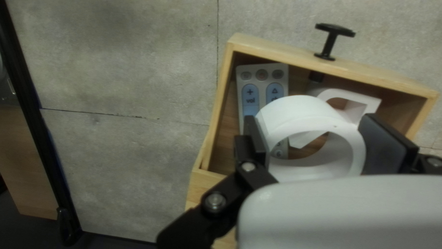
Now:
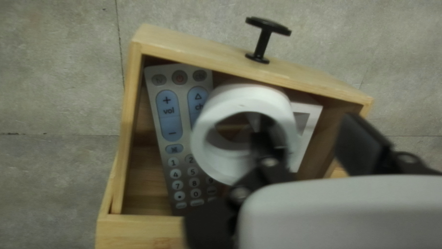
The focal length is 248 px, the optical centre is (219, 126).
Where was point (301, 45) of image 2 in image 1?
[383, 50]
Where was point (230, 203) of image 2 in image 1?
on the gripper
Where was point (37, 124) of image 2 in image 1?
[154, 111]
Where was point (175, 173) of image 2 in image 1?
hidden
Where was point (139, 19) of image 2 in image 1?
[234, 32]
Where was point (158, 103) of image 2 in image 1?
[243, 94]
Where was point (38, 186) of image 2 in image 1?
[148, 159]
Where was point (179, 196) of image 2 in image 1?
hidden
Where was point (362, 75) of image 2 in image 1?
out of view
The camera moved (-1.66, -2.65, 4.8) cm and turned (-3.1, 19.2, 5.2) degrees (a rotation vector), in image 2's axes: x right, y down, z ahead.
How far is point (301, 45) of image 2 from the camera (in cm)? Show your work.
Same point in image 1: (383, 50)
Lens distortion: small
With the camera's turn undone = (383, 50) rotated by (3.1, -19.2, -5.2) degrees = (277, 37)
Disparity in x = 277 − 301 = -24 px
Pixels from centre = 277 − 219 = 58 px
Depth = (focal length × move right − pixels from centre × move ahead) ÷ disparity = (248 × (-1.66) − 58 × 4.8) ÷ (-24) = (-411.68 − 278.4) ÷ (-24) = -690.08 ÷ (-24) = 28.8 cm
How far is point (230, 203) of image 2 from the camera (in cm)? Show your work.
Same point in image 1: it moves with the camera, so can't triangulate
Depth ≈ 10.4 cm
